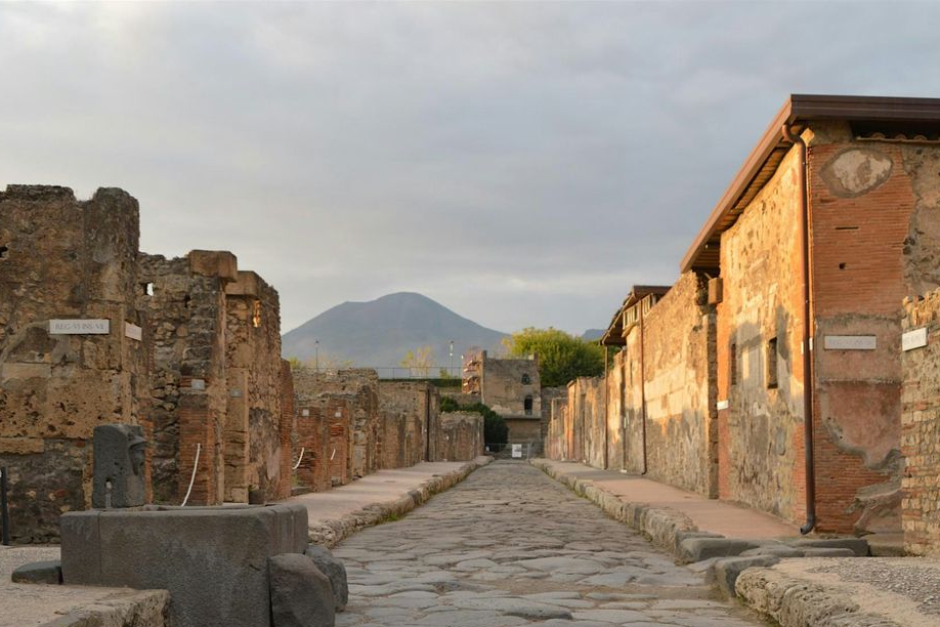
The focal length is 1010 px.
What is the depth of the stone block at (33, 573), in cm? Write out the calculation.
Edge pixels: (11, 574), (62, 571)
Actual size ≈ 28.0 cm
Apparent size = sqrt((62 - 11)^2 + (574 - 571)^2) = 51 px
Distance from the camera = focal length * actual size / apparent size = 1010 * 28.0 / 51 = 554.5 cm
